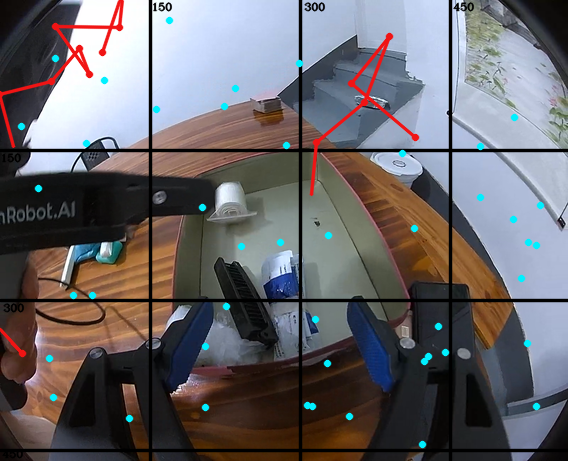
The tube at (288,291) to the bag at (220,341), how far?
7.2 centimetres.
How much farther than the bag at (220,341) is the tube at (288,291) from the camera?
5.1 centimetres.
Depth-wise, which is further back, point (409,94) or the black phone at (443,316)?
Point (409,94).
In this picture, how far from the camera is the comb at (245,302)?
17.4 centimetres.
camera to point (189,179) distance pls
9.8 centimetres.
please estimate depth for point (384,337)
7.5 centimetres.
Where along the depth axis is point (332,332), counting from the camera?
17.9 centimetres.
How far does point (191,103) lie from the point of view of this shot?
152.8 centimetres.
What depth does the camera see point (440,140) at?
88.1 centimetres.
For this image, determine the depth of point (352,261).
22.0 centimetres.
